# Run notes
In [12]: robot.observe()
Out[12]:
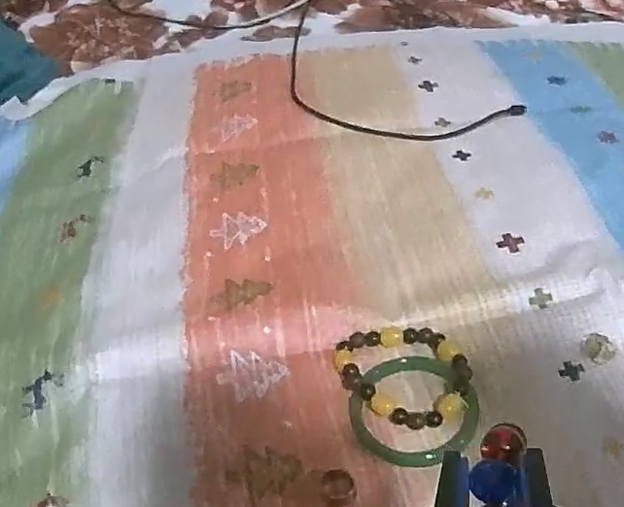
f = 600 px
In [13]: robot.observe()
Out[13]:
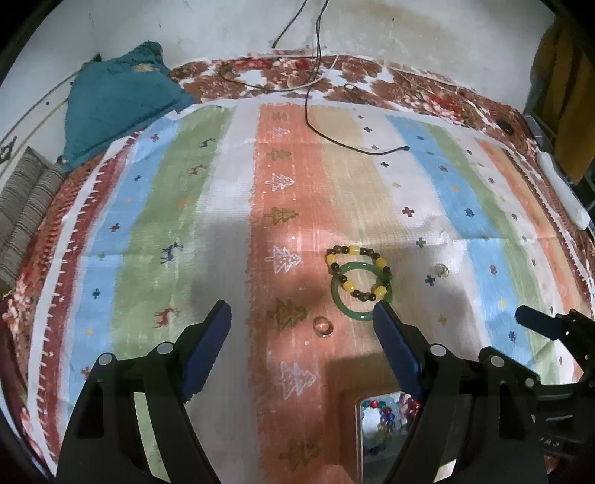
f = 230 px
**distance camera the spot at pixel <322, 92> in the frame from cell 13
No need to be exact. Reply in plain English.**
About 21 inches.

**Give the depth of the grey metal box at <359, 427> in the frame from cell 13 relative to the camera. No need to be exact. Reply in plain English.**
The camera is 5 inches from the grey metal box at <359, 427> in the frame from cell 13.

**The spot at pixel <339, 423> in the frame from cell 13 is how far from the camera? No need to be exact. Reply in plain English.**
The depth is 7 inches.

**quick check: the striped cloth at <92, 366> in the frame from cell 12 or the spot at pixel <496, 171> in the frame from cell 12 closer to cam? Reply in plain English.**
Pretty sure it's the striped cloth at <92, 366> in the frame from cell 12.

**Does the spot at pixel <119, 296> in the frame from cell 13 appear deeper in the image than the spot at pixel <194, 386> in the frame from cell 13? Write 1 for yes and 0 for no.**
1

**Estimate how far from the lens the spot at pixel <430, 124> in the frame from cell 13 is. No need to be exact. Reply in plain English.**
Somewhere near 20 inches.

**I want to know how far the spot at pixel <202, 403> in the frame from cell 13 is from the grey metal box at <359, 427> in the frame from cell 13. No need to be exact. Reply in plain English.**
It comes to 6 inches.

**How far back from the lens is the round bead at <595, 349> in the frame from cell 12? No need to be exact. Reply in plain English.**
Approximately 13 inches.

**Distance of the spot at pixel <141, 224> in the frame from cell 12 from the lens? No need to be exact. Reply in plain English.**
18 inches, roughly.

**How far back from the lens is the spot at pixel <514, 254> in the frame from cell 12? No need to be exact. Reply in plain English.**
About 16 inches.

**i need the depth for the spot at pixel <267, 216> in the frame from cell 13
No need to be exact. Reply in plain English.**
The depth is 12 inches.

